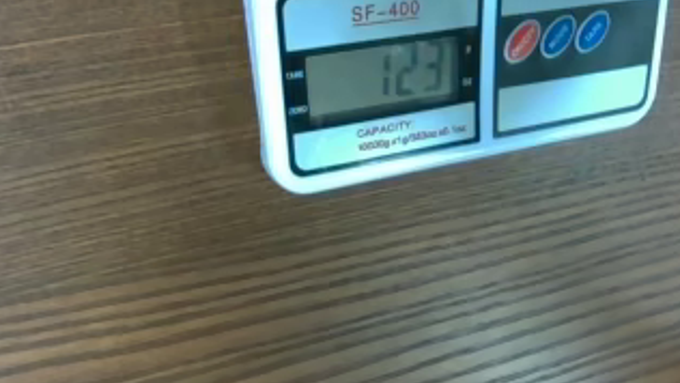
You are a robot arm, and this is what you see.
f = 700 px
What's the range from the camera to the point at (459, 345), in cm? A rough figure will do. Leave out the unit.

27

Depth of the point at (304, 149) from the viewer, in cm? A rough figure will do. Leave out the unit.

21

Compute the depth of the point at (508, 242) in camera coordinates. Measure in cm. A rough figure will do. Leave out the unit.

27

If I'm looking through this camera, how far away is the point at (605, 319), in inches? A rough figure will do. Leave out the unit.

12

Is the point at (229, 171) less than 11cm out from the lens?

no

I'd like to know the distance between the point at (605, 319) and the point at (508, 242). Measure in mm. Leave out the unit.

66

